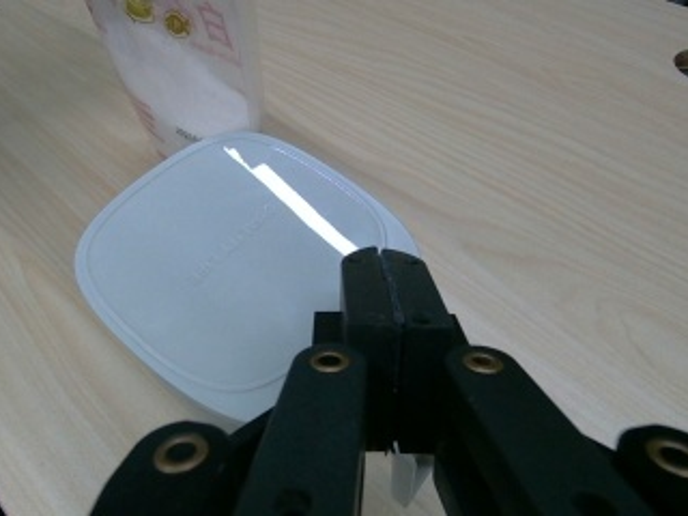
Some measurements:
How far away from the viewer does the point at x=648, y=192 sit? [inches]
approximately 11.5 in

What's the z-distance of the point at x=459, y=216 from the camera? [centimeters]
approximately 28.2 cm

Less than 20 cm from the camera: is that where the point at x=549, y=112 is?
no

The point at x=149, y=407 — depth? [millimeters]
approximately 217 mm

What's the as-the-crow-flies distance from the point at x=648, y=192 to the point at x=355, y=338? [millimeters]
approximately 290 mm

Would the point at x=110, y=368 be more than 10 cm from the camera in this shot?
yes

